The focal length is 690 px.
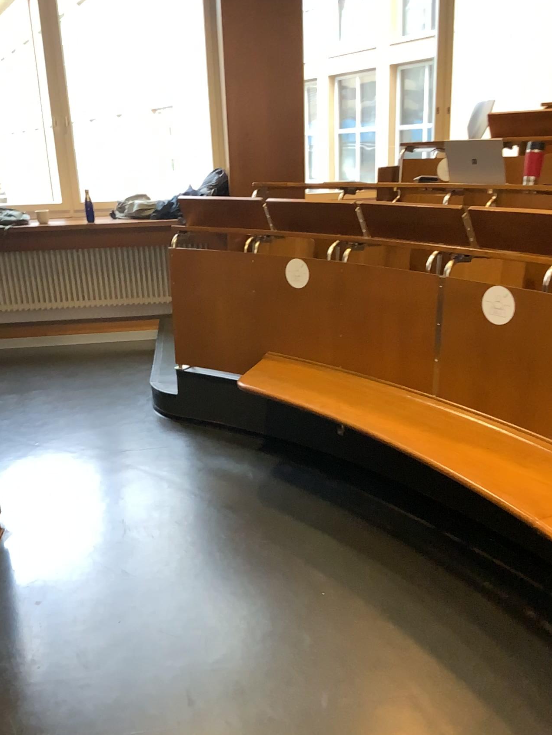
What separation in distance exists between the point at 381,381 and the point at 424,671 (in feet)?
4.28

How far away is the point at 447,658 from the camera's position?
6.91 feet

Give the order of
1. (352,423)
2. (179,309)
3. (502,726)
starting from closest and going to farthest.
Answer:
(502,726), (352,423), (179,309)

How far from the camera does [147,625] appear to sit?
2.29 m

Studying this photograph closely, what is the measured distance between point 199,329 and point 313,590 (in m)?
1.76

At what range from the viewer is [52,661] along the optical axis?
2143 millimetres

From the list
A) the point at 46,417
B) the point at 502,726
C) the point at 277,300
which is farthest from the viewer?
the point at 46,417

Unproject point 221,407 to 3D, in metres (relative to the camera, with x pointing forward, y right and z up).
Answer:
(3.87, -0.30, -0.22)

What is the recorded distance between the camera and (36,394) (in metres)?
4.51

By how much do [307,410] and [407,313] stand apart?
2.17ft

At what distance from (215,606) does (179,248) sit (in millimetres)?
2045

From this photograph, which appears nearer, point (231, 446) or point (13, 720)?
point (13, 720)

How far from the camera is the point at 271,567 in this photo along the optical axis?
2.59m

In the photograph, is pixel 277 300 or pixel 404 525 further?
pixel 277 300

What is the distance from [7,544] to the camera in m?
2.76

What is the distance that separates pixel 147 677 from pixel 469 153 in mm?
2803

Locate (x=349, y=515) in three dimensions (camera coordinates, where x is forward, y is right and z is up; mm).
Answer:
(2922, 308, -623)

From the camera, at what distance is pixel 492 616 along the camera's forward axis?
2.29 metres

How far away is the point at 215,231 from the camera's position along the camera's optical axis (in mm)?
3666

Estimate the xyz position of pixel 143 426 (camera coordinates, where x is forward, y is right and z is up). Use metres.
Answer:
(3.94, -0.75, -0.34)

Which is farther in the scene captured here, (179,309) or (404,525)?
(179,309)

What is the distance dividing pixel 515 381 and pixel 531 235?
1.74 feet

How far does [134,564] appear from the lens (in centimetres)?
263
